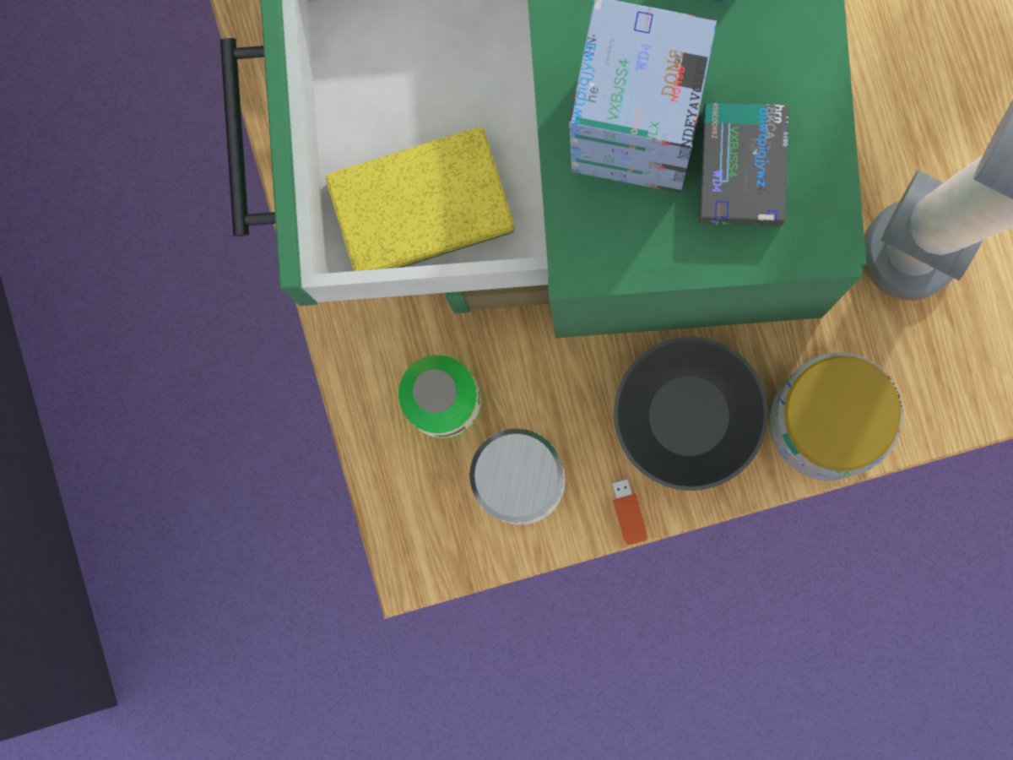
the can at (517, 476) observed depth - 6.2 ft
dist the bottle at (440, 396) to the bowl at (690, 413) - 0.7 ft
the bottle at (440, 396) range from camera - 6.2 ft
closer to camera (the spot at (725, 596) vs the bowl at (690, 413)) - the bowl at (690, 413)
the sponge at (420, 202) distance from lens - 6.0 ft
the spot at (696, 747) observed depth - 9.0 ft
